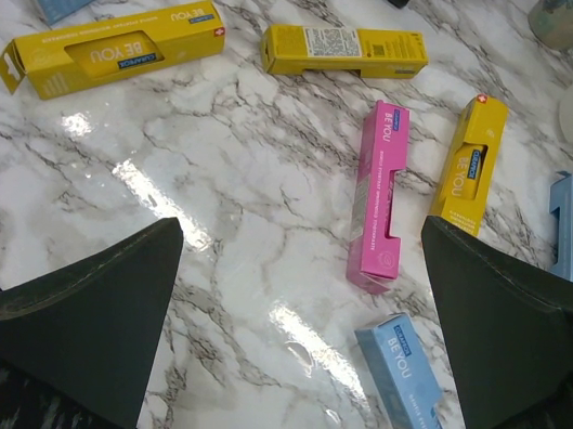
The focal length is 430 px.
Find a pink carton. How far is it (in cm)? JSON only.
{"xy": [373, 250], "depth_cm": 33.5}
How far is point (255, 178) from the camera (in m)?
0.370
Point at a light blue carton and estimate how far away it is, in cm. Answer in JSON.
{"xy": [392, 348], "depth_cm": 31.2}
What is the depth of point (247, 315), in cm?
32.8
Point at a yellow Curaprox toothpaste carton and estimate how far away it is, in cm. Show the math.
Pixel: (69, 60)
Edge pixels: (105, 21), (116, 79)
Size in pixels = sqrt((116 - 105)^2 + (79 - 21)^2) = 59 px
True size ≈ 4.7 cm
Depth = focal length * true size / size in pixels = 430 * 4.7 / 59 = 34.3 cm
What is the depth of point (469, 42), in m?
0.507
